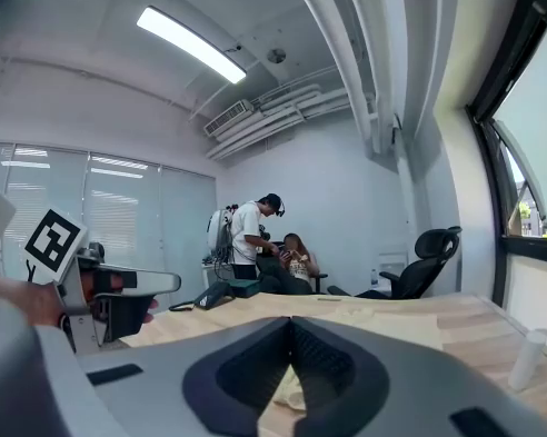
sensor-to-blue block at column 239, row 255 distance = can't see any blue block
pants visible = Y
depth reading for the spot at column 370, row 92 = 1.6 meters
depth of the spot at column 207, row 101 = 2.1 meters
